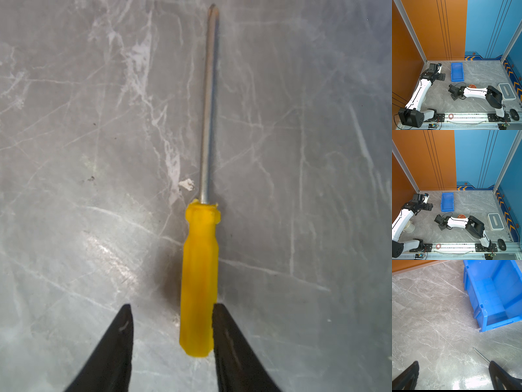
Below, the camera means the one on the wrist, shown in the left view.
the surface at (389, 155) camera depth (inches)	5
the screwdriver at (199, 278) camera depth (inches)	4
depth to the surface at (320, 275) (inches)	5
the surface at (145, 231) depth (inches)	5
